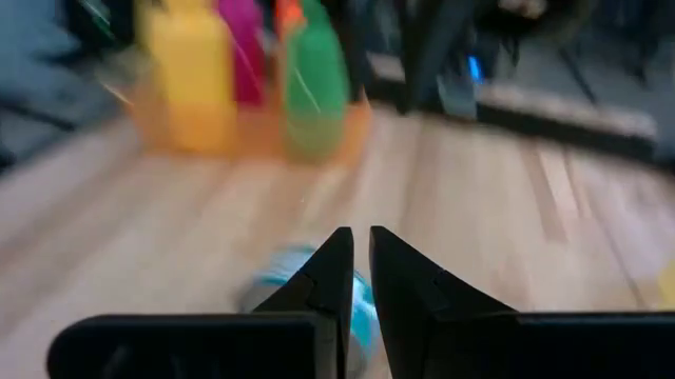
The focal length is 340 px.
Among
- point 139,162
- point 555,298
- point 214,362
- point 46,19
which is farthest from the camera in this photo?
point 46,19

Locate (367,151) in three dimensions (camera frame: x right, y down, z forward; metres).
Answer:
(0.041, -0.046, 0.434)

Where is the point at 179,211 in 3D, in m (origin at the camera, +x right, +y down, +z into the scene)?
(-0.146, 0.023, 0.321)

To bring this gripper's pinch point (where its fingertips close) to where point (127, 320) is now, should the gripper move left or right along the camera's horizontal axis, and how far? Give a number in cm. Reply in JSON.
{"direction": "left", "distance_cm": 3.2}

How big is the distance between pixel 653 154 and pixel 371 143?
405 millimetres

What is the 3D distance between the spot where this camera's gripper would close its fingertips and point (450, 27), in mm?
117

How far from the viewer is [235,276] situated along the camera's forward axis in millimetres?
275

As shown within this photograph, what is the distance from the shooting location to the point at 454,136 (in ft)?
1.597

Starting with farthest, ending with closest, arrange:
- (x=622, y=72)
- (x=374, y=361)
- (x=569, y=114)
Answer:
1. (x=622, y=72)
2. (x=569, y=114)
3. (x=374, y=361)

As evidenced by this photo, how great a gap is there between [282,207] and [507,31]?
0.237 meters

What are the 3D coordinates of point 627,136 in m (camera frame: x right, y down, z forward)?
(0.445, -0.077, 0.516)

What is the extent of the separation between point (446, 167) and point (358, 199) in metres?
0.135

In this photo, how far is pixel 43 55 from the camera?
211.1cm

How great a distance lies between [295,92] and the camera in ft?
1.133

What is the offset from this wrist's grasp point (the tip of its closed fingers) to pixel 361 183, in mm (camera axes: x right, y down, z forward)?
(18, -22, 273)

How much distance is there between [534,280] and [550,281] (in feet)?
0.049

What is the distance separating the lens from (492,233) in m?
0.344

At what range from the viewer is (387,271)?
0.269ft

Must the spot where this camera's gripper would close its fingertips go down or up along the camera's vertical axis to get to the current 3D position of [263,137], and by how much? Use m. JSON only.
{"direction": "up", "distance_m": 0.072}

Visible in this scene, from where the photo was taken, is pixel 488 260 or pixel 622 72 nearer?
pixel 488 260

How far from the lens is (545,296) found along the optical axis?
293 mm

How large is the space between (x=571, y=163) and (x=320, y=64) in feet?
1.224

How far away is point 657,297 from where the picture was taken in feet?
0.999

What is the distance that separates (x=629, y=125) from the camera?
0.542 m

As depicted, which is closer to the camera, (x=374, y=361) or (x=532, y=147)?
(x=374, y=361)

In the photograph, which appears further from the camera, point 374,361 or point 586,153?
point 586,153

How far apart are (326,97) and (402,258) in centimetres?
29.7
